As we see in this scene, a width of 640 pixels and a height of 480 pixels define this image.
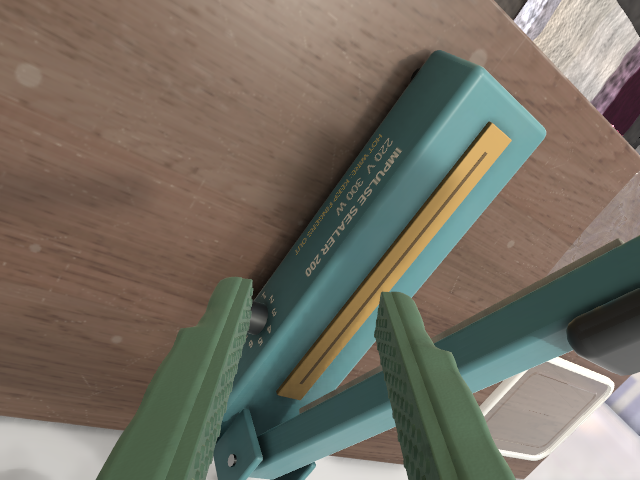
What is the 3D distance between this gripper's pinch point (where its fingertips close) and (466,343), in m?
0.106

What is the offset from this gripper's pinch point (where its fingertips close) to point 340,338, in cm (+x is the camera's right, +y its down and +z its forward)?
(1.6, 4.5, 17.0)

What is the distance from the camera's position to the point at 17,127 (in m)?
0.257

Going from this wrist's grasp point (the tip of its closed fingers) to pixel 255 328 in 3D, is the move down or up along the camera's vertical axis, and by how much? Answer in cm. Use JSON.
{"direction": "down", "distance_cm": 3.8}

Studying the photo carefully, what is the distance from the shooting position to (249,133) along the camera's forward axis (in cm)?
30.3

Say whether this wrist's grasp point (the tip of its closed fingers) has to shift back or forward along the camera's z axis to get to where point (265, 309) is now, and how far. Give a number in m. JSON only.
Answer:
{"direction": "forward", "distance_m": 0.172}

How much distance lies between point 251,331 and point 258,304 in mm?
19

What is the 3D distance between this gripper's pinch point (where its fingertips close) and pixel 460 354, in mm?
106

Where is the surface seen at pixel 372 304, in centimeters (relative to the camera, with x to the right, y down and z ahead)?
(3.6, 4.4, 33.0)

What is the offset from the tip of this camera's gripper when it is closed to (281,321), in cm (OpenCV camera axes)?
(-2.4, 3.1, 15.7)

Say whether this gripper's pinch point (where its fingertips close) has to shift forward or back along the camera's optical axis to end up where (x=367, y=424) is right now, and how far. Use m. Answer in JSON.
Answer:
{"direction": "forward", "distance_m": 0.113}

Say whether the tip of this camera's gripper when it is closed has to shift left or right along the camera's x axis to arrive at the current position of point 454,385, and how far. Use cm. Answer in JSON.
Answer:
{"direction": "right", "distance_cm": 3.3}

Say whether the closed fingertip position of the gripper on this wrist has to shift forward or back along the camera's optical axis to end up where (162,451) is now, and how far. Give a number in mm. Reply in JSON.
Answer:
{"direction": "back", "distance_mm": 83}

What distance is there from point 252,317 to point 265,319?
0.033ft

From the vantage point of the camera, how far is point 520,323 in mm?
220

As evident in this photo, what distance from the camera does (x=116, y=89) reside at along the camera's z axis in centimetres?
26.4

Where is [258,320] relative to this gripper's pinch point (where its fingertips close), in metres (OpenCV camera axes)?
(-0.040, 0.032, 0.166)

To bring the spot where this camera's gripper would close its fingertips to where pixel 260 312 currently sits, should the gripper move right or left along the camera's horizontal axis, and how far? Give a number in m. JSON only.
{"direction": "left", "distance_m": 0.039}

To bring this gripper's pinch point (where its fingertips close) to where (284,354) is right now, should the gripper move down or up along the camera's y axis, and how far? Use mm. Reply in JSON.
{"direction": "down", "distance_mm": 55}
